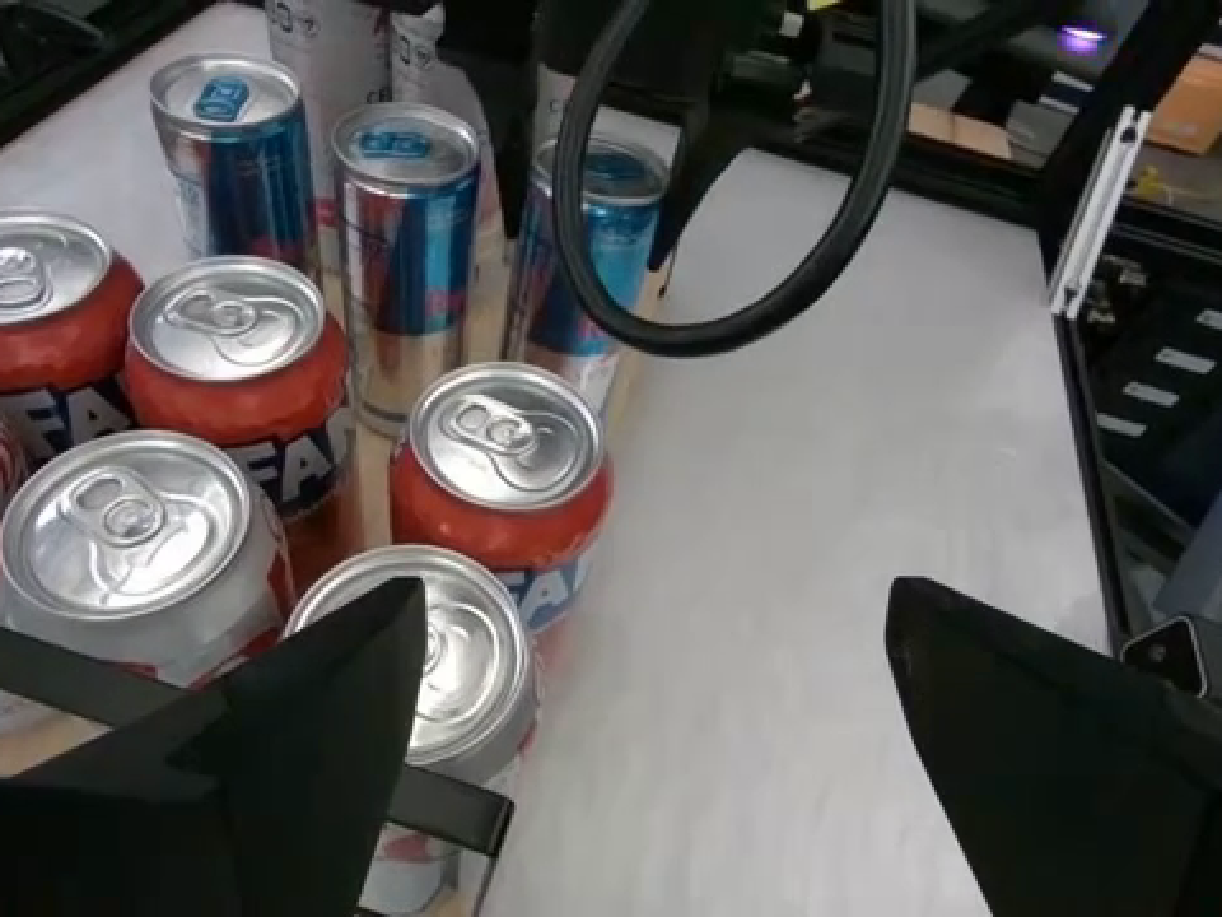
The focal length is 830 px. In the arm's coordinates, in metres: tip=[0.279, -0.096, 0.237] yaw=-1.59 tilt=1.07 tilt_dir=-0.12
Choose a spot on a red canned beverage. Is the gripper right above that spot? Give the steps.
Red canned beverage: pixel (21, 284)
Where the gripper would land: below the image
Offset right in the image ≈ -0.162 m
Offset up in the image ≈ 0.141 m
Image right, in the arm's axes = (cos(yaw), sin(yaw)) = (cos(-1.59), sin(-1.59)) = (-0.019, -1.000)
Image up, in the arm's axes = (-sin(yaw), cos(yaw)) = (1.000, -0.019)
Move = offset right * image right + offset up * image up = -0.162 * (-0.019, -1.000) + 0.141 * (1.000, -0.019) = (0.144, 0.159) m
New position = tip + move = (0.279, -0.096) + (0.144, 0.159) = (0.423, 0.063) m
Length of the move = sqrt(0.144^2 + 0.159^2) = 0.215 m
Lined up (within 0.02 m)? 0.215 >= 0.02, so no
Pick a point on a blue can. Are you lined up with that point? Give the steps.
Blue can: pixel (225, 100)
Where the gripper would land: below the image
Offset right in the image ≈ -0.127 m
Offset up in the image ≈ 0.235 m
Image right, in the arm's axes = (cos(yaw), sin(yaw)) = (cos(-1.59), sin(-1.59)) = (-0.019, -1.000)
Image up, in the arm's axes = (-sin(yaw), cos(yaw)) = (1.000, -0.019)
Move = offset right * image right + offset up * image up = -0.127 * (-0.019, -1.000) + 0.235 * (1.000, -0.019) = (0.237, 0.123) m
New position = tip + move = (0.279, -0.096) + (0.237, 0.123) = (0.516, 0.027) m
Length of the move = sqrt(0.237^2 + 0.123^2) = 0.267 m
Lined up (within 0.02 m)? 0.267 >= 0.02, so no
